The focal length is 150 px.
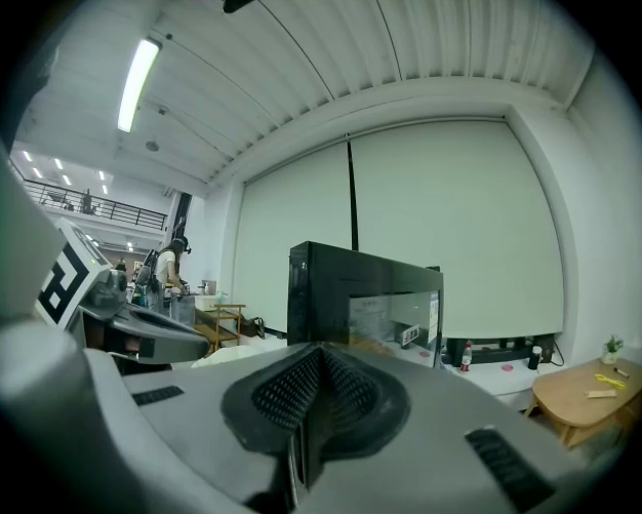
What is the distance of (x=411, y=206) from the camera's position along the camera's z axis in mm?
1086

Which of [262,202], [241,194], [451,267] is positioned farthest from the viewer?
[241,194]

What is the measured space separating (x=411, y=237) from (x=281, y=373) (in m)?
1.237

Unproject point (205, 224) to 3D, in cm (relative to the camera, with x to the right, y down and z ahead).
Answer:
(-201.5, -58.8, 233.5)

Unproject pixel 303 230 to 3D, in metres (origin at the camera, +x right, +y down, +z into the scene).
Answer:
(-0.180, -0.267, 1.532)

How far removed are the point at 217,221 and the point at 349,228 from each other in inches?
78.75

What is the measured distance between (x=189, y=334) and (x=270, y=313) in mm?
1646

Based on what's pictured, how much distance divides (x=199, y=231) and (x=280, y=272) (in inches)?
83.24

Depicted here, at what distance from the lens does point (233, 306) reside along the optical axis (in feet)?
4.546

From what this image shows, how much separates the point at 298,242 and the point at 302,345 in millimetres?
1463

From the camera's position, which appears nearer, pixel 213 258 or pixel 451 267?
pixel 451 267

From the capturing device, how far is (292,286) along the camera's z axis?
121 mm

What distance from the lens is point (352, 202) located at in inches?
52.15

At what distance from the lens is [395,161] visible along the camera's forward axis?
3.898 ft

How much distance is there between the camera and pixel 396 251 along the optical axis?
3.636 feet

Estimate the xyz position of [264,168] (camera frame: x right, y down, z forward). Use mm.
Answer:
(-798, -1242, 1953)

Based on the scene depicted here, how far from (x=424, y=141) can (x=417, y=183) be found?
1.596 feet

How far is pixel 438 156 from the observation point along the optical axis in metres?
1.005

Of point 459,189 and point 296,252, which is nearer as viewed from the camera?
point 296,252

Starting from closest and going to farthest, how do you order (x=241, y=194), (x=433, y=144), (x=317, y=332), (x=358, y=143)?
(x=317, y=332), (x=433, y=144), (x=358, y=143), (x=241, y=194)

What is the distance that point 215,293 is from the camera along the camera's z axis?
6.138 ft

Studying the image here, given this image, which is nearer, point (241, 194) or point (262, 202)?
point (262, 202)

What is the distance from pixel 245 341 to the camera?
1.446 metres
